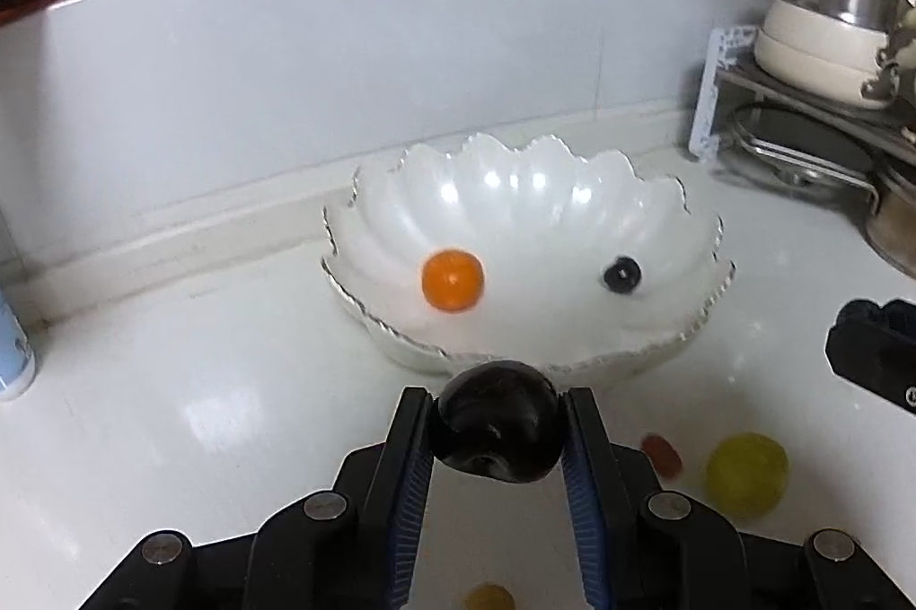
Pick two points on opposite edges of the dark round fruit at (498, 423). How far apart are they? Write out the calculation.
Physical size ≈ 2.5 cm
Edge pixels: (487, 476), (513, 362)
Apparent size = √((513 - 487)² + (476 - 362)²) = 117 px
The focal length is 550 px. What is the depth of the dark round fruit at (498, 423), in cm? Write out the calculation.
Distance = focal length × physical size / apparent size = 550 × 2.5 / 117 = 11.8 cm
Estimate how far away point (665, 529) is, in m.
0.068
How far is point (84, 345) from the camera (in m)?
0.346
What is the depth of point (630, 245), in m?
0.443
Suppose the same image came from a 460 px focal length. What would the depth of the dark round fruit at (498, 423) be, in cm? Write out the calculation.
Distance = focal length × physical size / apparent size = 460 × 2.5 / 117 = 9.8 cm
